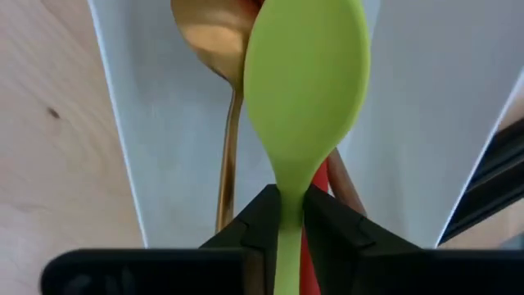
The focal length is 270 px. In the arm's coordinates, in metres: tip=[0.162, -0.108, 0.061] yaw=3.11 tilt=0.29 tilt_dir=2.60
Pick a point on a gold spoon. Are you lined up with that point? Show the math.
Gold spoon: at (214, 49)
Where the gripper would land: (289, 194)
Error right in the picture ≈ -0.025 m
Error up in the picture ≈ 0.054 m
Picture right, in the arm's axes = (cos(yaw), sin(yaw)) = (cos(3.11), sin(3.11)) = (-1.000, 0.032)
Picture up, in the arm's axes = (-sin(yaw), cos(yaw)) = (-0.032, -1.000)
Move = error right * picture right + error up * picture up = -0.025 * (-1.000, 0.032) + 0.054 * (-0.032, -1.000) = (0.023, -0.055) m
Target = tip + move = (0.162, -0.108) + (0.023, -0.055) = (0.185, -0.163) m
Length of the move = sqrt(0.023^2 + (-0.055)^2) = 0.060 m
Lined up (within 0.02 m)? 0.060 >= 0.02, so no
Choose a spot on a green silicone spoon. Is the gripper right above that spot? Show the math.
Green silicone spoon: at (304, 90)
Where the gripper would land: (289, 194)
Error right in the picture ≈ 0.004 m
Error up in the picture ≈ 0.042 m
Picture right, in the arm's axes = (cos(yaw), sin(yaw)) = (cos(3.11), sin(3.11)) = (-1.000, 0.032)
Picture up, in the arm's axes = (-sin(yaw), cos(yaw)) = (-0.032, -1.000)
Move = error right * picture right + error up * picture up = 0.004 * (-1.000, 0.032) + 0.042 * (-0.032, -1.000) = (-0.005, -0.042) m
Target = tip + move = (0.162, -0.108) + (-0.005, -0.042) = (0.157, -0.150) m
Length of the move = sqrt((-0.005)^2 + (-0.042)^2) = 0.042 m
Lined up (within 0.02 m)? 0.042 >= 0.02, so no
